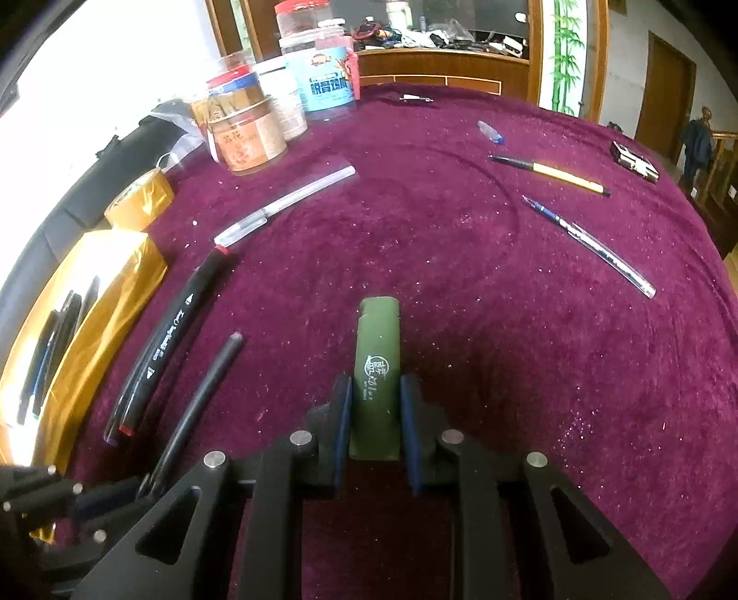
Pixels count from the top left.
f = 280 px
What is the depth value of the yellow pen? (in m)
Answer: 0.221 m.
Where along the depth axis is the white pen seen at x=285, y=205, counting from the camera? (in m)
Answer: I'd estimate 0.220 m.
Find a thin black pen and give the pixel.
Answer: x=203, y=393
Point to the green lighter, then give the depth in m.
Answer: x=377, y=359, 0.125 m
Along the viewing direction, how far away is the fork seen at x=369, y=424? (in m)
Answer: This photo doesn't show any fork.
